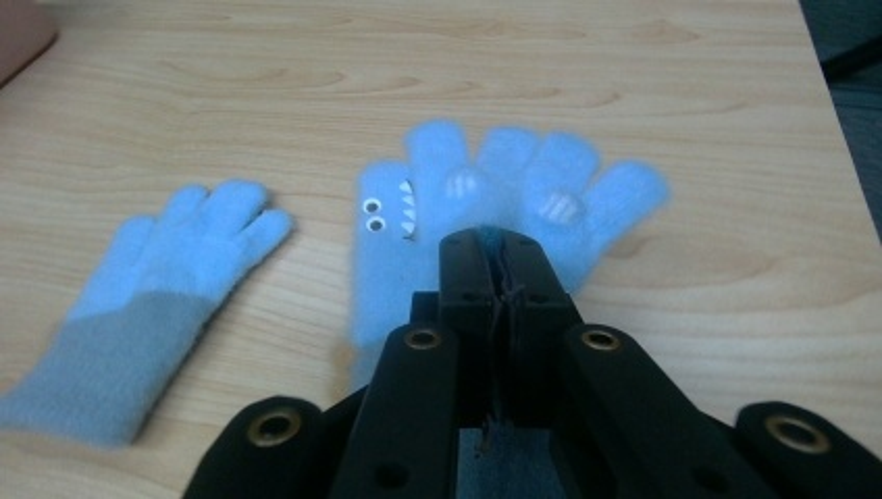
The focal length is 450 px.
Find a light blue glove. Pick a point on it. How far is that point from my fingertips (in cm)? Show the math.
Where the fingertips would meet: pixel (476, 275), depth ≈ 11.2 cm
Light blue glove: pixel (182, 254), depth ≈ 20.3 cm
Ahead = object depth - fingertip depth = 20.3 - 11.2 = 9.1 cm
Right of the fingertips ≈ -12.5 cm
Down from the fingertips ≈ -0.4 cm
Total distance = √(ahead² + right² + down²) = √(9.1² + (-12.5)² + (-0.4)²) = 15.5 cm
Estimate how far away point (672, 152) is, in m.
0.227
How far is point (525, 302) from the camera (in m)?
0.080
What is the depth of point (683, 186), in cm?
21.5
